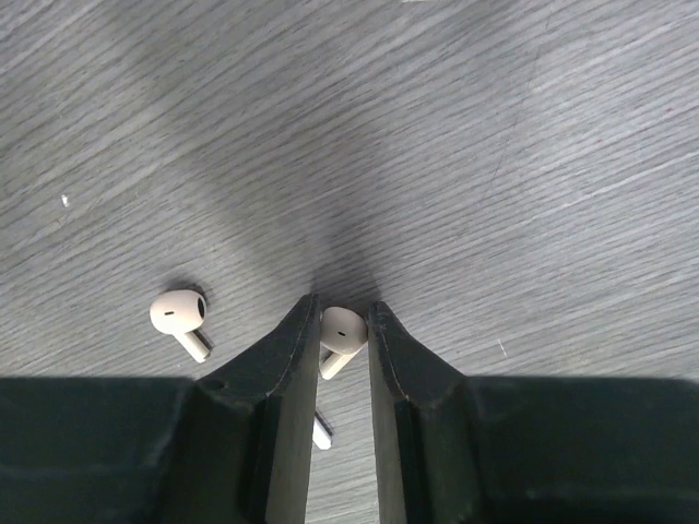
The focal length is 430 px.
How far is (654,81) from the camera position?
0.115 m

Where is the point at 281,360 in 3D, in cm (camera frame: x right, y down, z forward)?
(-1.5, 2.1, 9.0)

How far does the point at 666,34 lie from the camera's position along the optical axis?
0.111 metres

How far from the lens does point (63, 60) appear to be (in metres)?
0.125

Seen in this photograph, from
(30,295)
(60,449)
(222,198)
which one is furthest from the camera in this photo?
(30,295)

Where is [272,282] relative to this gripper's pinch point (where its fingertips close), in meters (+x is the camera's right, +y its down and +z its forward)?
(-0.025, -0.011, 0.001)

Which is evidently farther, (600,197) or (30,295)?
(30,295)

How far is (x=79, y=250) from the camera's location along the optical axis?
0.495 ft

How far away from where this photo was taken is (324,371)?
6.24 inches

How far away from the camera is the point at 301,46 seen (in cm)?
11.9

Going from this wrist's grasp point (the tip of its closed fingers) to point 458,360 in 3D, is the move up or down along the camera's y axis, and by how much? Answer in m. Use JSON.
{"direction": "down", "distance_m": 0.019}

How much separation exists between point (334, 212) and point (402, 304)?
40 mm

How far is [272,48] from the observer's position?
11.9 centimetres

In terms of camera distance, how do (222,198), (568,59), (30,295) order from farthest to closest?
(30,295)
(222,198)
(568,59)

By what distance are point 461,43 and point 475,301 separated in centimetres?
8.1

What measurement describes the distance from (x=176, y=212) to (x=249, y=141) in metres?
0.036

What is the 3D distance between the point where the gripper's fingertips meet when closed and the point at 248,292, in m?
0.035

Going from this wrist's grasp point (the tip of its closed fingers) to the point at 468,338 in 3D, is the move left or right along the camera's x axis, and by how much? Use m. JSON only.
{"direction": "right", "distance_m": 0.045}

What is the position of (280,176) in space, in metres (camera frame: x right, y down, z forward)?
(-0.022, -0.027, 0.134)

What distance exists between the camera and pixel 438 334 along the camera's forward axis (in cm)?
15.4

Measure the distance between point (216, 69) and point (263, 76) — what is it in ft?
0.045

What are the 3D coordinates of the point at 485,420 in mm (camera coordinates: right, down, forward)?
(10, 12, 32)

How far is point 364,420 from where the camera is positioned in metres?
0.173

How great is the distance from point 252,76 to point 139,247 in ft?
0.233

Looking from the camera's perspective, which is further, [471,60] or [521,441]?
[471,60]

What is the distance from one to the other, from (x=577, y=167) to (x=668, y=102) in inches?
1.10

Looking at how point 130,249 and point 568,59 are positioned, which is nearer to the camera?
point 568,59
